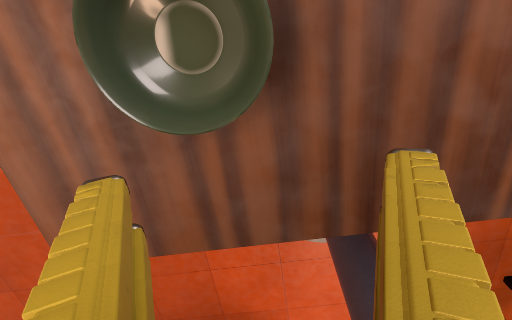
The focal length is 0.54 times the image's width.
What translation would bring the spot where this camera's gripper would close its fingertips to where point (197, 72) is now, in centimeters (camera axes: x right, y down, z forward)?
(-5.5, -10.2, 12.0)

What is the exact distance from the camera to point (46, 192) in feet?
1.098

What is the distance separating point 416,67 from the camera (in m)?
0.270

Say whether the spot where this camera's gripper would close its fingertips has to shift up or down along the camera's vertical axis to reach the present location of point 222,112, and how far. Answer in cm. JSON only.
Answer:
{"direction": "up", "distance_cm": 6.1}

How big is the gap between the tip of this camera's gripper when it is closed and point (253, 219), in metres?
0.213

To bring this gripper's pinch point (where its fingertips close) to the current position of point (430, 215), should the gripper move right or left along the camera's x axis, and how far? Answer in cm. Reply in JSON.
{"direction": "right", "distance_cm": 5.3}

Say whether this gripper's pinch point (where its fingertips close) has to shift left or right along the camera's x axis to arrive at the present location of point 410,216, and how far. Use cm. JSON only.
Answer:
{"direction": "right", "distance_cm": 4.8}

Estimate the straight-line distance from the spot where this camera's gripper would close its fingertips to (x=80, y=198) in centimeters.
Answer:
7.9

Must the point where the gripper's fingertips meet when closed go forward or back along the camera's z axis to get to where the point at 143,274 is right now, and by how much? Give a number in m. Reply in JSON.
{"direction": "back", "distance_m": 0.026}

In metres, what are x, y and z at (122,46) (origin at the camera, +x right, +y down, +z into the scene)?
(-0.115, -0.097, 0.244)

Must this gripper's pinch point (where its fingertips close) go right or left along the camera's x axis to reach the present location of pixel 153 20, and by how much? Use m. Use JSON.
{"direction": "left", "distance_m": 0.089}

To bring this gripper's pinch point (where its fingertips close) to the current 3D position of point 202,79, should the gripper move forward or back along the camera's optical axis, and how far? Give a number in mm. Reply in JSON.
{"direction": "forward", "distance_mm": 120}

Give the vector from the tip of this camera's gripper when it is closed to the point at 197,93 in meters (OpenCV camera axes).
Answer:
(-0.055, -0.082, 0.121)

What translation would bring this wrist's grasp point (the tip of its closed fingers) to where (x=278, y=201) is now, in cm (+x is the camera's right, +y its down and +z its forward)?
(2.7, 3.0, 19.4)

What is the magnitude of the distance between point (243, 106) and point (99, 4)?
132 mm

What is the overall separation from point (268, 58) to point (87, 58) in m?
0.137

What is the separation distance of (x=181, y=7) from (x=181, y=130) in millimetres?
105

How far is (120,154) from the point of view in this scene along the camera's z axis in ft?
1.024

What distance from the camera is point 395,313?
62mm

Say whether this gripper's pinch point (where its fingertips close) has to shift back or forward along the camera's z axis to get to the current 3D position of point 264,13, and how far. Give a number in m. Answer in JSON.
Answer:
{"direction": "forward", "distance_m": 0.056}
